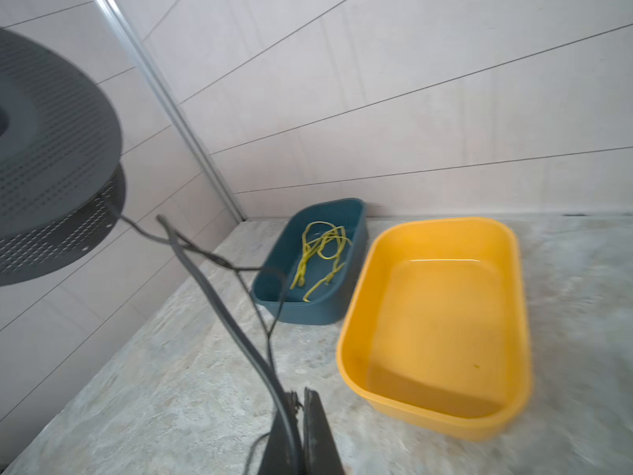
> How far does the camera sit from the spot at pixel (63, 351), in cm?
Looks like 53.6 cm.
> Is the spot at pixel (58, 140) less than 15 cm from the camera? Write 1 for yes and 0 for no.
0
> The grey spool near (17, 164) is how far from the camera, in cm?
Around 18.2 cm.
